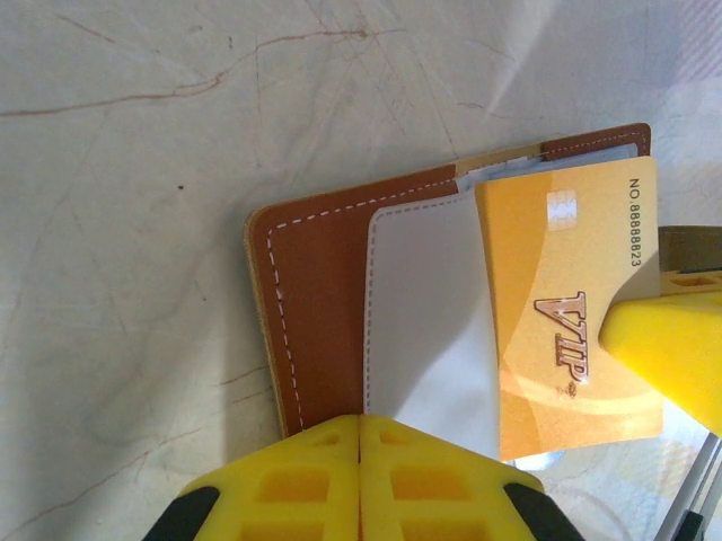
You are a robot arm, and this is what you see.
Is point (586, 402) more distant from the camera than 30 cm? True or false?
False.
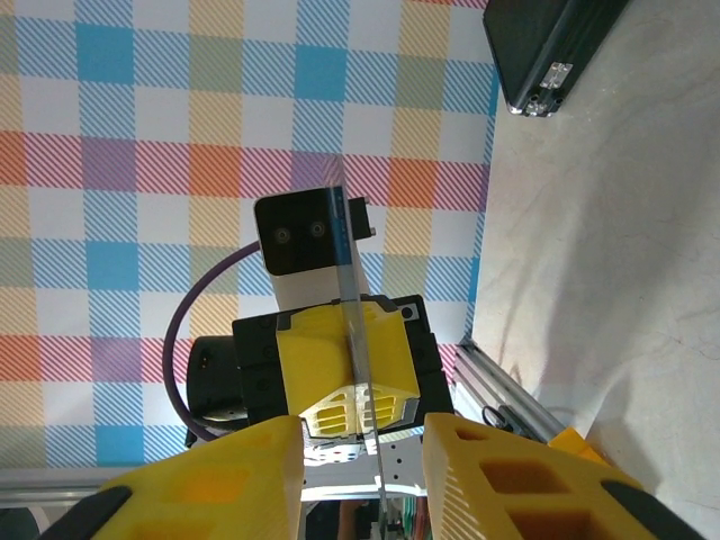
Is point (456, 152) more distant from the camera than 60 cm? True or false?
True.
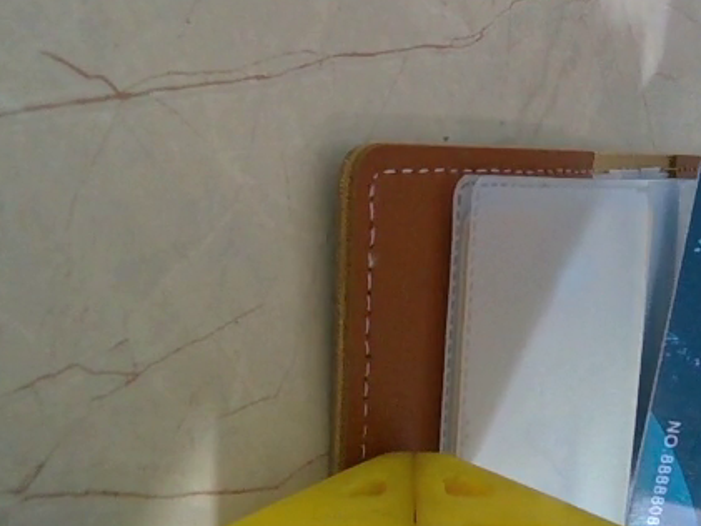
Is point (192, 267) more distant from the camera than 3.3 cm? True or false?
True.
